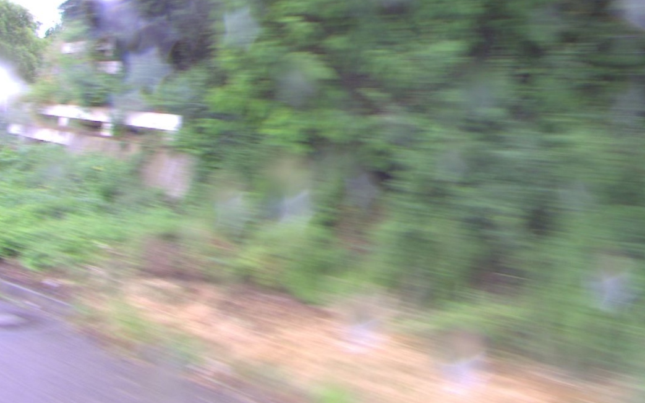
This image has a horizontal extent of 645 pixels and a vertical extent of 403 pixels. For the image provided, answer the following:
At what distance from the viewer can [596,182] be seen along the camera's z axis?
4.99 m

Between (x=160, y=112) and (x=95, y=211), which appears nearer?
(x=95, y=211)

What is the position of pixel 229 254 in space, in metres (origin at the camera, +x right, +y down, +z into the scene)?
(-1.01, 0.58, 7.07)

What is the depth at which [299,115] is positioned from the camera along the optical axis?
7956 mm

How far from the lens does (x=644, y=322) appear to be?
433 centimetres

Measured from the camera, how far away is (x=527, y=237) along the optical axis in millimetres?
5693

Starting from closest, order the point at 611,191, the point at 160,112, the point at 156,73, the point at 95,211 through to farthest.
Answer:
the point at 611,191 < the point at 95,211 < the point at 160,112 < the point at 156,73

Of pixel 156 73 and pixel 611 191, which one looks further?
pixel 156 73

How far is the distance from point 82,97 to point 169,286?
25.9 feet

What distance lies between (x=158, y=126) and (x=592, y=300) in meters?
8.73

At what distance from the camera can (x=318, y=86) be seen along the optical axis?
24.2 feet

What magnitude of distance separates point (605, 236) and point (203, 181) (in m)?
6.44

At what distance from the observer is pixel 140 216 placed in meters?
8.88

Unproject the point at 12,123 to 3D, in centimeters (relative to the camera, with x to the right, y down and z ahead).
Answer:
(-729, -179, 1606)

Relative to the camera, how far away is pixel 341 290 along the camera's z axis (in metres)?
6.20

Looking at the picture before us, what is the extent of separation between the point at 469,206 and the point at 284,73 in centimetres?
288

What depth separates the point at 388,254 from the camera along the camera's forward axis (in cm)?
605

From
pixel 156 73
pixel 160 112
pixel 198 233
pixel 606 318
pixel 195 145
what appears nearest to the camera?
pixel 606 318

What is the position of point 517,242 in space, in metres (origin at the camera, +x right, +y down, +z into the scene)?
(1.68, 0.34, 5.08)

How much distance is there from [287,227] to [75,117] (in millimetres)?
8257

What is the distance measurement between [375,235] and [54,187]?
726 cm

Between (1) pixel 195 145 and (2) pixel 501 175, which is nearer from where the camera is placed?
(2) pixel 501 175

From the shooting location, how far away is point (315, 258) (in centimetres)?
643
